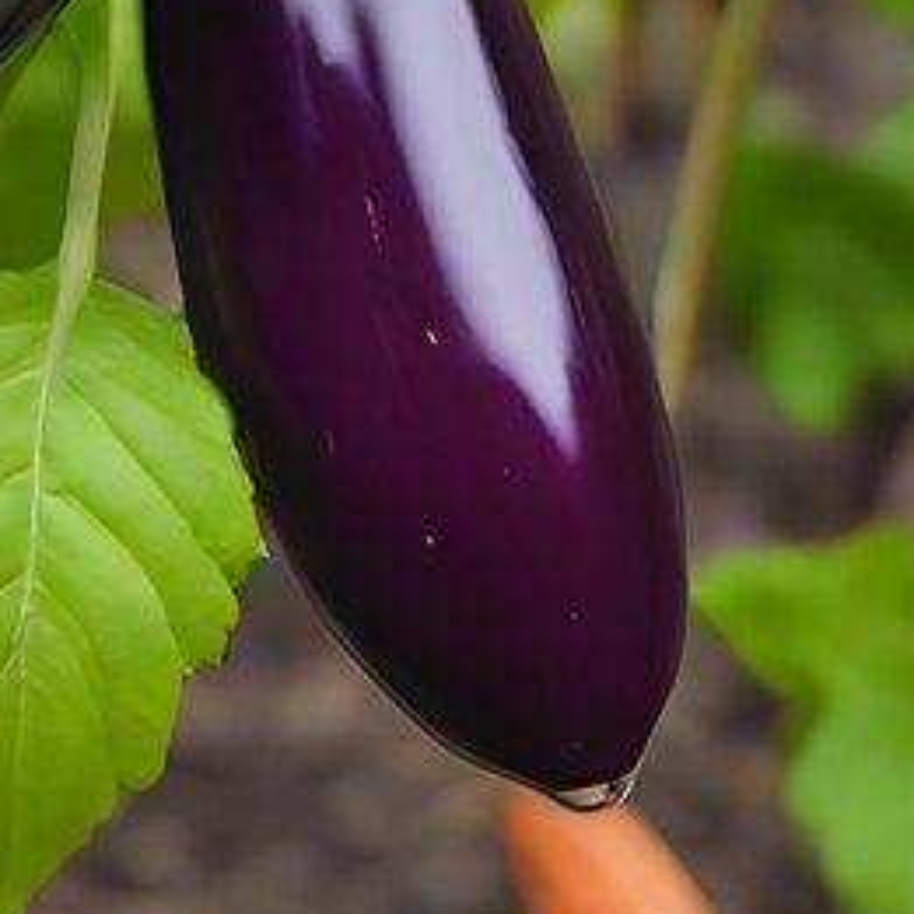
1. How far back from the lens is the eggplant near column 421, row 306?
62.6 cm.
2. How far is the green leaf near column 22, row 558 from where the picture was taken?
65.9 cm.
